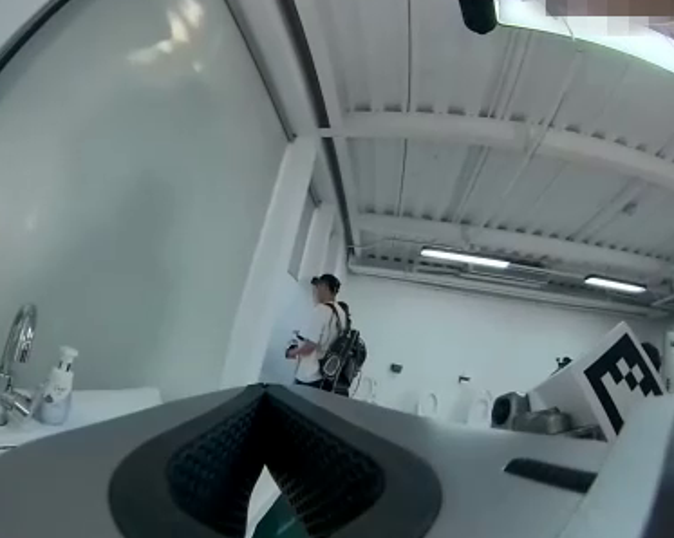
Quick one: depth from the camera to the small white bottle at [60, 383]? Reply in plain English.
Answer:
Roughly 36 cm.
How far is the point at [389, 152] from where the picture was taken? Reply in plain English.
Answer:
Looks like 280 cm.
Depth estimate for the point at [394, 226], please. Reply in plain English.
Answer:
409 cm or so.
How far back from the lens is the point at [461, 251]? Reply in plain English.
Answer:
I'd estimate 449 cm.
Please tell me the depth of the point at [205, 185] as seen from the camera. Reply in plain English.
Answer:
It's roughly 119 cm from the lens.
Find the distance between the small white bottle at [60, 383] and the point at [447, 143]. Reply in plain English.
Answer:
About 311 cm, straight-line.
